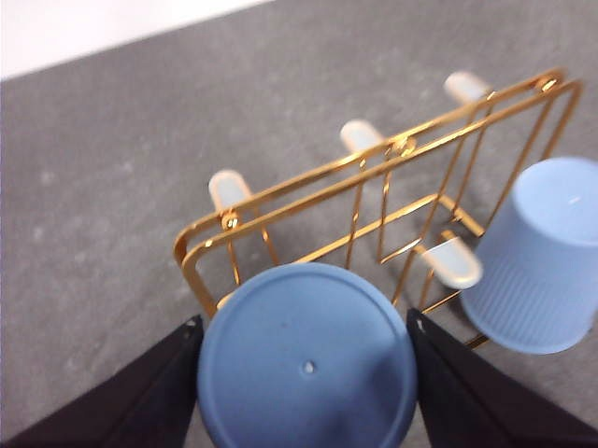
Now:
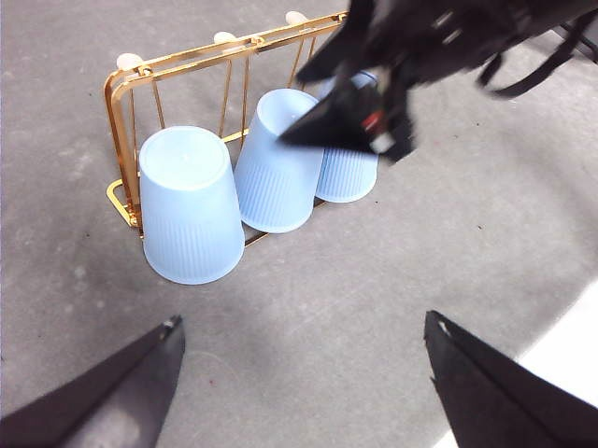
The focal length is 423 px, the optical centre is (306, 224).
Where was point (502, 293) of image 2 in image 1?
out of view
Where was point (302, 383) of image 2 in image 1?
out of view
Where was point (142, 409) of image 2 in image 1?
on the gripper
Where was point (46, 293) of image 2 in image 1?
out of view
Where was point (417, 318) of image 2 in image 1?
out of view
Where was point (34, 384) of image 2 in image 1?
out of view
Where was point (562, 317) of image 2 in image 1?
out of view
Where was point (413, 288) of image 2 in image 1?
out of view
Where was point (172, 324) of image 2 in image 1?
on the gripper
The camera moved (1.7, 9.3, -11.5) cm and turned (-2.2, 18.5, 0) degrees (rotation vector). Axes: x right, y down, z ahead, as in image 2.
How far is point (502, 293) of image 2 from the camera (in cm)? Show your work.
In image 1: out of view, so can't triangulate
Depth ≈ 46.2 cm
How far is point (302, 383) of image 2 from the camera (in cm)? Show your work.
In image 1: out of view, so can't triangulate
Depth ≈ 36.4 cm
